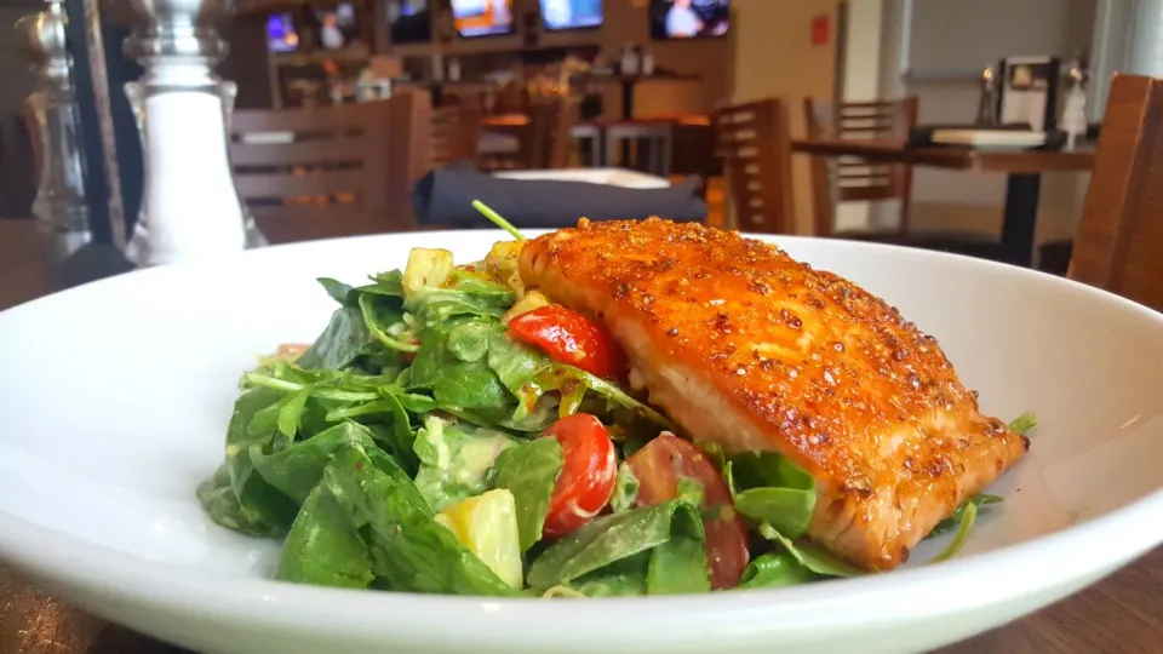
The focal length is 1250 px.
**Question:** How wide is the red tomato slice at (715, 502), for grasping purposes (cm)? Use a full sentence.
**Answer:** The span of the red tomato slice at (715, 502) from edge to edge is 2.1 centimetres.

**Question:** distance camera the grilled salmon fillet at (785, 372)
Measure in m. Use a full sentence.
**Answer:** Along the camera's viewing axis, the grilled salmon fillet at (785, 372) is 0.295 metres out.

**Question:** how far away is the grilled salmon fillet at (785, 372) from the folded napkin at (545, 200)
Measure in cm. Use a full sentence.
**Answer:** The Euclidean distance from the folded napkin at (545, 200) to the grilled salmon fillet at (785, 372) measures 37.2 centimetres.

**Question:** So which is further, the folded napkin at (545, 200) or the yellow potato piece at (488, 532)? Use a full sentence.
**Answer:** Of the folded napkin at (545, 200) and the yellow potato piece at (488, 532), the more distant from the viewpoint is the folded napkin.

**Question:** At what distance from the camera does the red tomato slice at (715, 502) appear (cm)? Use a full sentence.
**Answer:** From the viewpoint of this photo, the red tomato slice at (715, 502) is 29.6 centimetres away.

